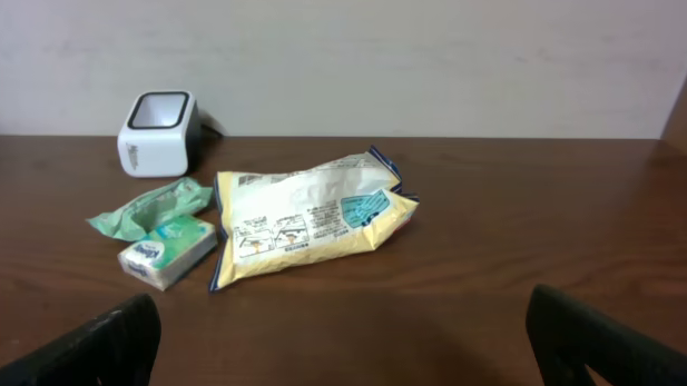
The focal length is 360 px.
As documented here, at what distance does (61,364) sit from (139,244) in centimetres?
29.1

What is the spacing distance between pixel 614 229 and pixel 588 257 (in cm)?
7.0

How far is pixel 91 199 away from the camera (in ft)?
1.437

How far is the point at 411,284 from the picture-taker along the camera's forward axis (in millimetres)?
322

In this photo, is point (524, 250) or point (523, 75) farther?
point (523, 75)

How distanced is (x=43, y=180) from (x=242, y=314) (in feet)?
1.270

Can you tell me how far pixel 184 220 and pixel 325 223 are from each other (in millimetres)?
141

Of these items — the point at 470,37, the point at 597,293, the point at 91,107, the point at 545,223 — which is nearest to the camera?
the point at 597,293

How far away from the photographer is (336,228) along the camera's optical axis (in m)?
0.335

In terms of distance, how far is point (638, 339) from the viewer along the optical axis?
67mm

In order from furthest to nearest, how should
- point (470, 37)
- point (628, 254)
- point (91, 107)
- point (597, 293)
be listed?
point (91, 107)
point (470, 37)
point (628, 254)
point (597, 293)

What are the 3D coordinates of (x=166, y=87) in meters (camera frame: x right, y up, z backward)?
(-0.279, 0.167, -0.561)

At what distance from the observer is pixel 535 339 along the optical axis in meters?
0.094

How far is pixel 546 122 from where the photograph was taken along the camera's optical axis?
1.937 feet

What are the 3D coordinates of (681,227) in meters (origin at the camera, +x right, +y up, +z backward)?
(0.367, -0.038, -0.396)

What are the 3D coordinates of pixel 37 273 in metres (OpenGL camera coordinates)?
(-0.287, -0.075, -0.329)

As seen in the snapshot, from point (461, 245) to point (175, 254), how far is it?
273mm

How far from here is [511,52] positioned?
53.5 centimetres

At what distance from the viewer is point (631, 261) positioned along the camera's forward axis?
0.349 m

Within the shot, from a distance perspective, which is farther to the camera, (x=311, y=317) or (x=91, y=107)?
(x=91, y=107)

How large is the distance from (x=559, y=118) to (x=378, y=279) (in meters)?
0.455

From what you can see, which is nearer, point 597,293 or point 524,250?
point 597,293

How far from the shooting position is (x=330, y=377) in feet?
0.812
